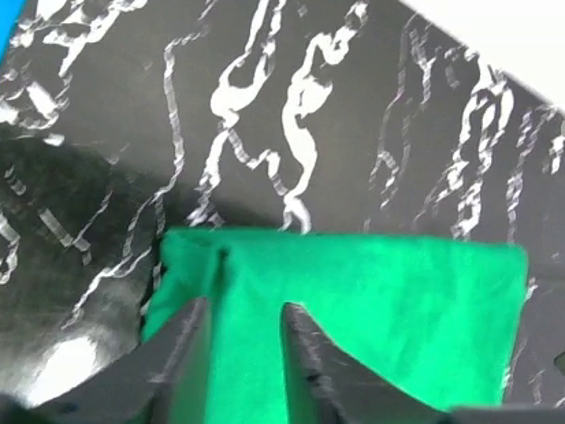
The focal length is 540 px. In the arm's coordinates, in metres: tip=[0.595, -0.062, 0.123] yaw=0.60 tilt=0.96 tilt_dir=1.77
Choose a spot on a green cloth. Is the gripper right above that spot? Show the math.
Green cloth: pixel (424, 309)
Going straight down, the gripper lands at: (133, 289)
Offset right in the image ≈ 0.148 m
Offset up in the image ≈ -0.012 m
Image right, in the arm's axes = (cos(yaw), sin(yaw)) = (cos(0.60), sin(0.60)) = (0.825, 0.565)
Image up, in the arm's axes = (-sin(yaw), cos(yaw)) = (-0.565, 0.825)
Move = offset right · image right + offset up · image up = 0.148 · (0.825, 0.565) + (-0.012) · (-0.565, 0.825) = (0.129, 0.074) m
New position = tip + move = (0.595, -0.062) + (0.129, 0.074) = (0.724, 0.012) m
Length of the move = √(0.129² + 0.074²) = 0.149 m
Lined up (within 0.02 m)? 0.149 ≥ 0.02, so no
